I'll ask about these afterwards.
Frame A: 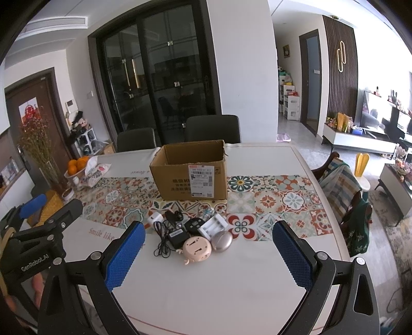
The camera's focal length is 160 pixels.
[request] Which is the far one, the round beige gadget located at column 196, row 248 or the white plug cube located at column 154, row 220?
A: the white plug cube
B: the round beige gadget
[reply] A
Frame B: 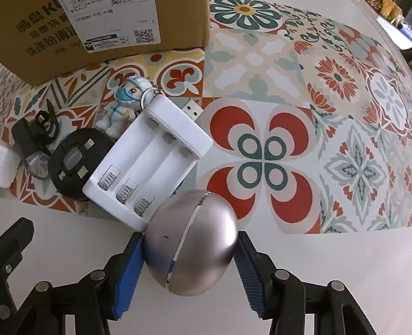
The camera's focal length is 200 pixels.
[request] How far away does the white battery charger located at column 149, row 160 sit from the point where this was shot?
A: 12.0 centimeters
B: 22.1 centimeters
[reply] A
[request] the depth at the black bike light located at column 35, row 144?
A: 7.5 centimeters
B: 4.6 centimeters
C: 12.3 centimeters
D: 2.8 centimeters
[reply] C
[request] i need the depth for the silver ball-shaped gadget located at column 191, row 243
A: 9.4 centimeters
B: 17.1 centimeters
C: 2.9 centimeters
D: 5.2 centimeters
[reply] A
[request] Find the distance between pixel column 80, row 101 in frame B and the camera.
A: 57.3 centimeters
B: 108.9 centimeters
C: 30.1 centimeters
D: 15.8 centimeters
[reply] D
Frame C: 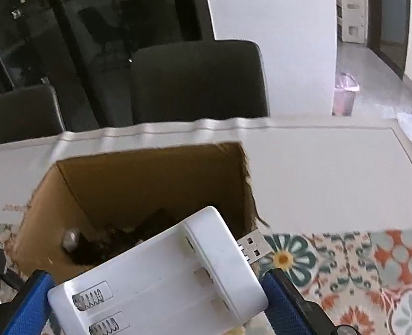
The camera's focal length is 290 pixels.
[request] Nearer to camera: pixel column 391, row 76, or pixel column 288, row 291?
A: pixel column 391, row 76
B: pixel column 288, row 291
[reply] B
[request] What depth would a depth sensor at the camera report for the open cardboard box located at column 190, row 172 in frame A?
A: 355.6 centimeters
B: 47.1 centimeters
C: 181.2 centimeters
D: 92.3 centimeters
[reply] B
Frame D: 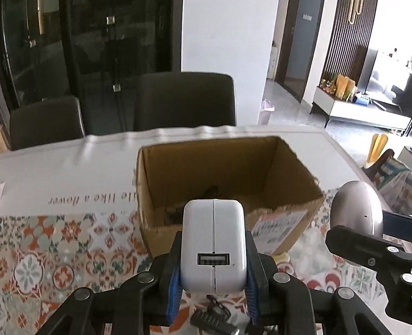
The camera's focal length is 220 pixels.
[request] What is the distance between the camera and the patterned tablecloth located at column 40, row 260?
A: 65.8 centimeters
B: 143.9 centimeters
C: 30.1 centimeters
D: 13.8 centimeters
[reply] C
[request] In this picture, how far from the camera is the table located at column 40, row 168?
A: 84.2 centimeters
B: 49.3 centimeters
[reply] B
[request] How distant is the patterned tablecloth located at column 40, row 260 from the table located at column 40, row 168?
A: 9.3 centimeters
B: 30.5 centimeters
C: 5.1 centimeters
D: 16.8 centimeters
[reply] B
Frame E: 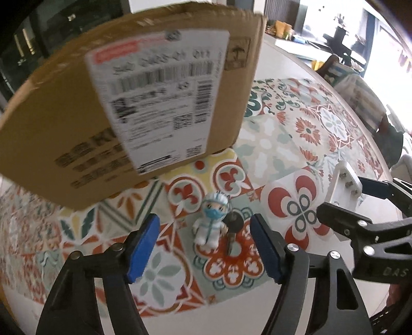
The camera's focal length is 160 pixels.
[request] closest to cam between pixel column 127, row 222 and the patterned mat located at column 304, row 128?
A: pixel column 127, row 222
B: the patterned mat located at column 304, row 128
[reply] A
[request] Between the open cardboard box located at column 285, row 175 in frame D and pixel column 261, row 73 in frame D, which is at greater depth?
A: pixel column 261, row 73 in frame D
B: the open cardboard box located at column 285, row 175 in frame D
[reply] A
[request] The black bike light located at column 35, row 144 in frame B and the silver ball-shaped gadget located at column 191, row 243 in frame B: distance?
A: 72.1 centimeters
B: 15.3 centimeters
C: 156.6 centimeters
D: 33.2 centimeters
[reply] B
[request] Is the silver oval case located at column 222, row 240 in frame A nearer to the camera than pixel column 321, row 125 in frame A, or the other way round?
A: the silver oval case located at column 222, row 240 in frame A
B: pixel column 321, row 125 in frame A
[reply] A
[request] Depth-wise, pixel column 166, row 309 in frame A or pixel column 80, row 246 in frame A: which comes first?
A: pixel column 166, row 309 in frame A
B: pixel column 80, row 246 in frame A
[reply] A
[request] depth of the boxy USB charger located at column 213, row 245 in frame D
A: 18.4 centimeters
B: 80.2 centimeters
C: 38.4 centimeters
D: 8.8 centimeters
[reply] D
